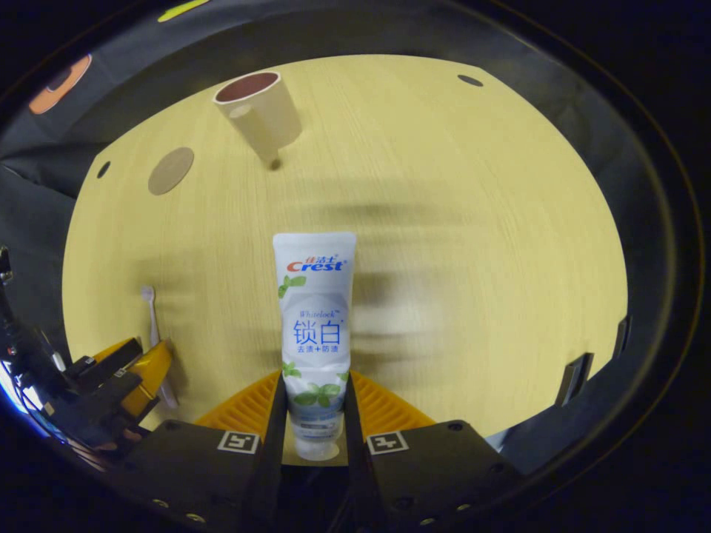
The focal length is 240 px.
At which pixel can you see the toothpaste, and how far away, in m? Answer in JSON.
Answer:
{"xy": [315, 325], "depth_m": 0.111}

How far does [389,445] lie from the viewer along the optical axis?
0.194ft

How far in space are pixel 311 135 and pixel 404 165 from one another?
0.123 m

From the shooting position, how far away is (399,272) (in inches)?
9.09

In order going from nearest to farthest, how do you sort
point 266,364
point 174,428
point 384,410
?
point 174,428, point 384,410, point 266,364

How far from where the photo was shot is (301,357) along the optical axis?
108 mm

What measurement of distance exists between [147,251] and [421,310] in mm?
352

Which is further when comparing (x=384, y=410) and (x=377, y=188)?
(x=377, y=188)

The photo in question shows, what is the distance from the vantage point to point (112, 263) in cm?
24.2

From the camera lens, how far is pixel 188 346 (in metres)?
0.215

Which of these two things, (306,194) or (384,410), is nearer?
(384,410)

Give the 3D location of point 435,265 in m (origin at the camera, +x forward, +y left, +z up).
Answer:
(0.232, -0.080, 0.003)

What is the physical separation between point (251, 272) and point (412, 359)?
0.187m

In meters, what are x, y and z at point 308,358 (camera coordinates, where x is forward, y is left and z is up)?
(0.108, 0.021, -0.050)

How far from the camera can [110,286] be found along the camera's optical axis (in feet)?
0.767

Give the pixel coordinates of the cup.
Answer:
(258,111)

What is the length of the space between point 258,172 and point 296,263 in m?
0.213

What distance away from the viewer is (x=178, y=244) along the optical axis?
243 mm

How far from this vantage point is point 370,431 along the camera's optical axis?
73 millimetres
